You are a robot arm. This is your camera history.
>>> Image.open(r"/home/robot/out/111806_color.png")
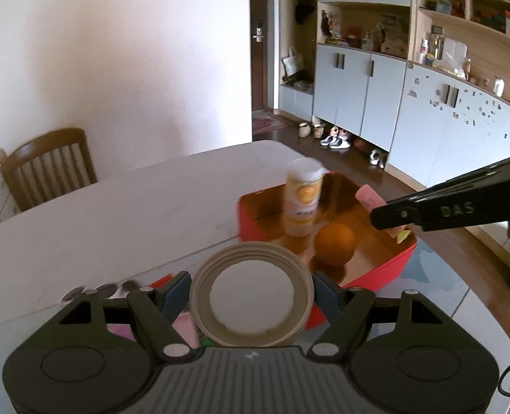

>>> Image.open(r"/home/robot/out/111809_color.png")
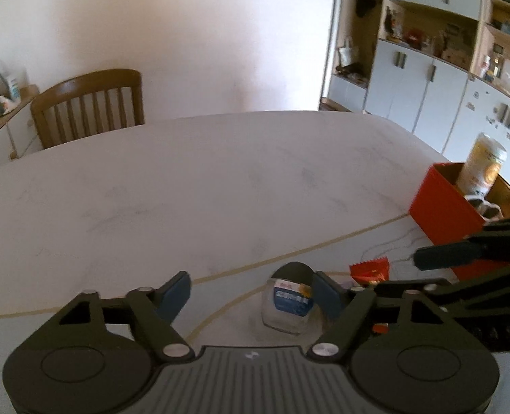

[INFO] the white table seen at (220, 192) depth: 0.8 ft.
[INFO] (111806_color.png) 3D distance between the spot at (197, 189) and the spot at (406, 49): 6.9 ft.
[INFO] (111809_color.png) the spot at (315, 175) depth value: 1.0 ft.
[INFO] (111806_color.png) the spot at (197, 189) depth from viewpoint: 1.6 ft.
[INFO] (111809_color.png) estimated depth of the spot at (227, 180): 0.9 ft.
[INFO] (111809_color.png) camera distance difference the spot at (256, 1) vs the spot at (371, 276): 2.0 ft.
